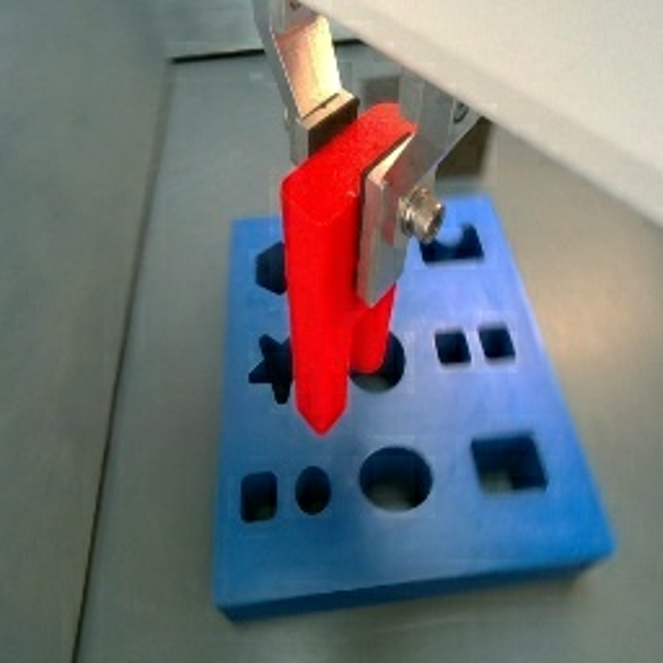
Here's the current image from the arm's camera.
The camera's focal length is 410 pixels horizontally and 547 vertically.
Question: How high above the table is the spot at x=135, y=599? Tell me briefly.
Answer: It's 0.0 in up.

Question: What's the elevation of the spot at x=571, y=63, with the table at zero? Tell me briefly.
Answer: It's 10.1 in up.

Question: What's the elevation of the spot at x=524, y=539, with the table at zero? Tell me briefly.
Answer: It's 1.9 in up.

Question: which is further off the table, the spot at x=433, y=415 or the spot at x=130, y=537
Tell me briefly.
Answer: The spot at x=433, y=415 is higher.

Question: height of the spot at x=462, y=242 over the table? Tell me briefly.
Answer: It's 1.6 in up.

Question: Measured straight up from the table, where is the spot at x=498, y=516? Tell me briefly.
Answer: It's 1.9 in up.

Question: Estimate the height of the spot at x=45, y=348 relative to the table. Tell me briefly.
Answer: It's 1.9 in up.

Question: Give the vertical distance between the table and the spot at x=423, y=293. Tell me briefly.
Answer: It's 1.9 in up.

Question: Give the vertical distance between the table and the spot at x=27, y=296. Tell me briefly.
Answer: It's 2.5 in up.

